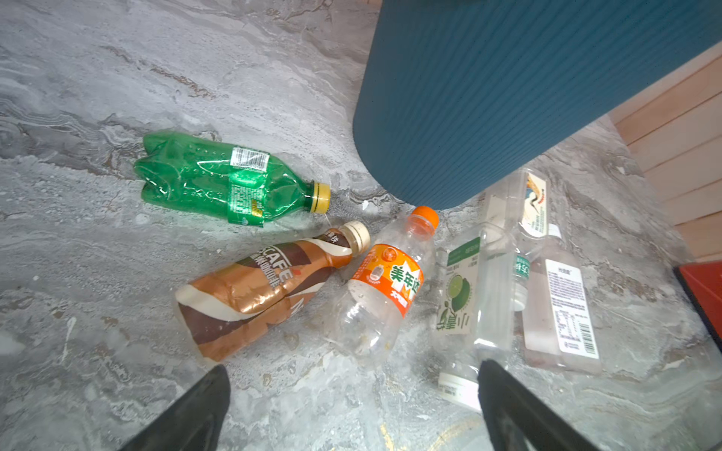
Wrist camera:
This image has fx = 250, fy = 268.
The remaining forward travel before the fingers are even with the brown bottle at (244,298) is 7.5 cm.
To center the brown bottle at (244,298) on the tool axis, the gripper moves 7.2 cm left and 2.6 cm down.
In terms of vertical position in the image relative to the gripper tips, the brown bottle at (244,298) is further up.
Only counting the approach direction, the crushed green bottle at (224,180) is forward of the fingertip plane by 15.8 cm.
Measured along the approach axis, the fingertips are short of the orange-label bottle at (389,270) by 11.4 cm.
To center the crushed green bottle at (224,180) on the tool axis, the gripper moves 11.1 cm left and 2.7 cm up.
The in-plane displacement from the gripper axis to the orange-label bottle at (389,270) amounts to 3.2 cm right and 3.3 cm down.
